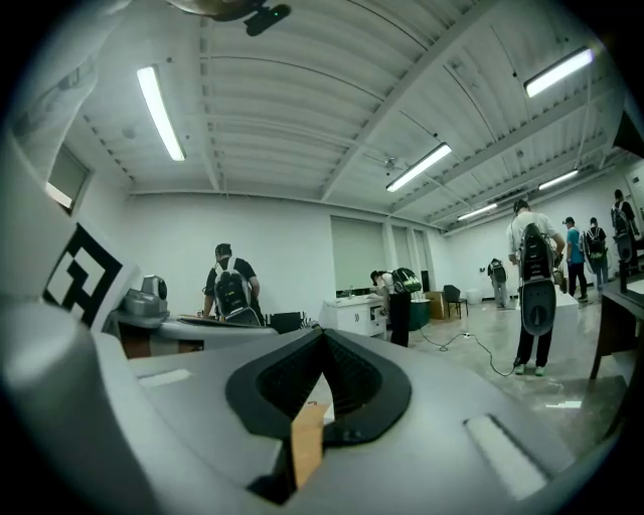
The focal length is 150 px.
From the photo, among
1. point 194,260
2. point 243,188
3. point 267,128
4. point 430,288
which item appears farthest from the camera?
point 430,288

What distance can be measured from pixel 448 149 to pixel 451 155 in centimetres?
72.8

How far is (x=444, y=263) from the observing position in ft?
13.620

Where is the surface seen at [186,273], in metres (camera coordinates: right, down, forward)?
(-2.103, 0.289, 1.811)

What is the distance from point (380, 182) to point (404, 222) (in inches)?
73.66

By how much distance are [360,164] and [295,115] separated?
47.94 inches

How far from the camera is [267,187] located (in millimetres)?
2430

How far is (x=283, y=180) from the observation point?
7.875ft

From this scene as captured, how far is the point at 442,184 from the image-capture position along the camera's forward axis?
221.0 cm

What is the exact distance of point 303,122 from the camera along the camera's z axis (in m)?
1.384

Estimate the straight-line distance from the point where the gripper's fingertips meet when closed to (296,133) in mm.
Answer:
2099

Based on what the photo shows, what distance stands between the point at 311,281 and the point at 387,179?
90.59 inches

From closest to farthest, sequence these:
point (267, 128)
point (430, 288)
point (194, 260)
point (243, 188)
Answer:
point (267, 128) < point (194, 260) < point (243, 188) < point (430, 288)

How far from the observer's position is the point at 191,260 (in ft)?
6.163

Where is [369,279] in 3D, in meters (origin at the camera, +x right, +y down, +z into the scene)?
(0.983, 0.555, 3.246)

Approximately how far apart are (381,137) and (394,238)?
2.736 m

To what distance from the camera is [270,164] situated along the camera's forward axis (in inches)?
78.56

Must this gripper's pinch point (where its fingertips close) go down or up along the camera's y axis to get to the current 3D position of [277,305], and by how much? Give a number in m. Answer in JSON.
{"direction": "down", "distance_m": 0.765}

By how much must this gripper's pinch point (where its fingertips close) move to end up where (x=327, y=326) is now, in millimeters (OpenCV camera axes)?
(44, 1173, 2306)

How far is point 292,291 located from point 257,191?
179.8 cm

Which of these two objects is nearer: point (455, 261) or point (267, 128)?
point (267, 128)

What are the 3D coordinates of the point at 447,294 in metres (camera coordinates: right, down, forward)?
(2.755, 0.910, 2.818)

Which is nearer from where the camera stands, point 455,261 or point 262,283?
point 262,283

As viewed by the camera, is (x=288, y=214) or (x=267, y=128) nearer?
(x=267, y=128)

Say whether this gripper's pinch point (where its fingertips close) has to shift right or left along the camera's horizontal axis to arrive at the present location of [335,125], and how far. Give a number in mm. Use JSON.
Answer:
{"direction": "right", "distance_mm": 126}

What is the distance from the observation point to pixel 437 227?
4.339m

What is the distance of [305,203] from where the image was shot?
2.864 metres
